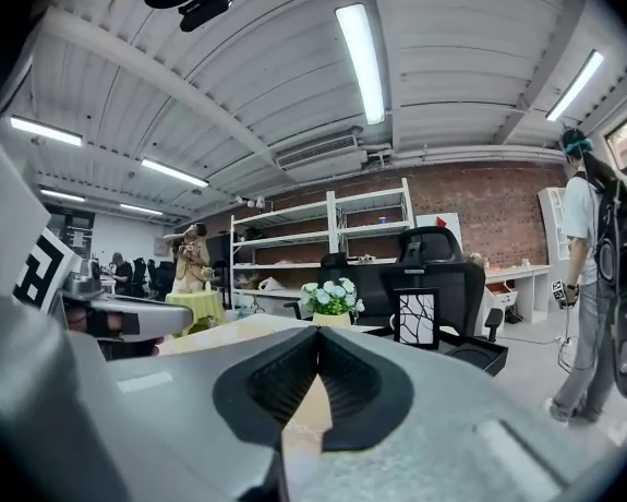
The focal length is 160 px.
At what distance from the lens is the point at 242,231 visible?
3.047 meters

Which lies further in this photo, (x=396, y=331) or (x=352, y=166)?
(x=352, y=166)

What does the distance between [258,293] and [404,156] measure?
306.0cm

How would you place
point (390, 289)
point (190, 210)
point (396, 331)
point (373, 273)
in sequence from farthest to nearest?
point (190, 210) → point (373, 273) → point (390, 289) → point (396, 331)

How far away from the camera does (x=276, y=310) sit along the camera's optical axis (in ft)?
8.534

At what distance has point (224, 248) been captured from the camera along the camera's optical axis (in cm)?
310.1

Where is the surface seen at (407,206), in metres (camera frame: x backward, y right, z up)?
(-1.744, 1.107, 0.523)

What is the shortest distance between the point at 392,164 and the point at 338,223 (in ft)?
4.238

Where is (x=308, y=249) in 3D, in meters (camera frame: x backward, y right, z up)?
(-2.875, -0.097, 0.028)

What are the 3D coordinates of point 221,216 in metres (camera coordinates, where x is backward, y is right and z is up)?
(-3.878, -2.338, 0.864)

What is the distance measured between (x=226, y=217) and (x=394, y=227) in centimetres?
373.6

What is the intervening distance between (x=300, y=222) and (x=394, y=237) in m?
1.645

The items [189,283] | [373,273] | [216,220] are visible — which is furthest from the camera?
[216,220]

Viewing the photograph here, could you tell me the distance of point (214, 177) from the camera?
2.920 metres

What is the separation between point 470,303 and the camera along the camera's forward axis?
44.4 cm

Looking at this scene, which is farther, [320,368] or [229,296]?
[229,296]

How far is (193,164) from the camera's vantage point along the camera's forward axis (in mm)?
2456

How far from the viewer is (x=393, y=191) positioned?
6.119 feet

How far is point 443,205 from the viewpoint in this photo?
2.097 meters

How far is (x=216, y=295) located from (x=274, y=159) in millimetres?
2174

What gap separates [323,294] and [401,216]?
2.362 m

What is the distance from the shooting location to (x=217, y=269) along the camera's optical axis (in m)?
3.187

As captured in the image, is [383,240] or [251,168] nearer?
[383,240]
